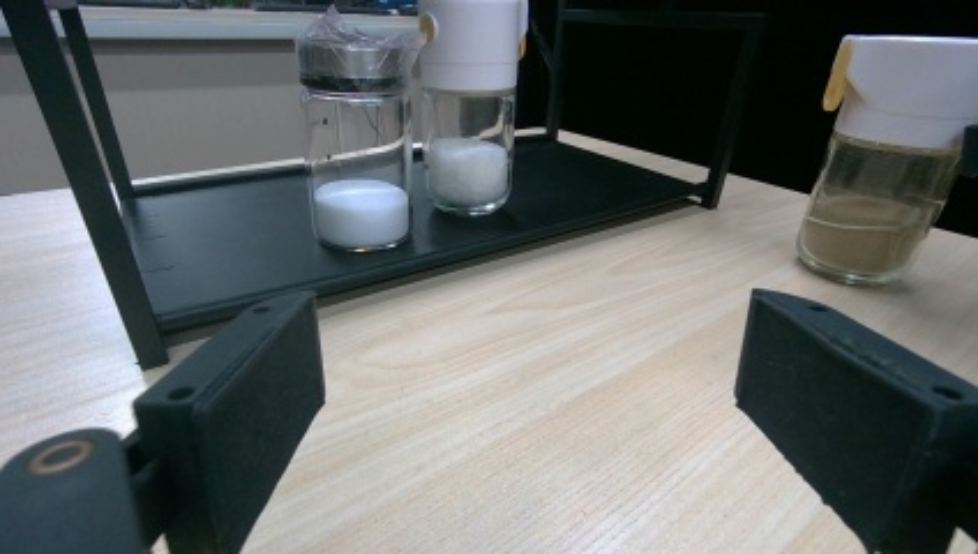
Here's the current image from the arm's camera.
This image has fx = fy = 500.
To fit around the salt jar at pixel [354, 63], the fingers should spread 5.3cm.
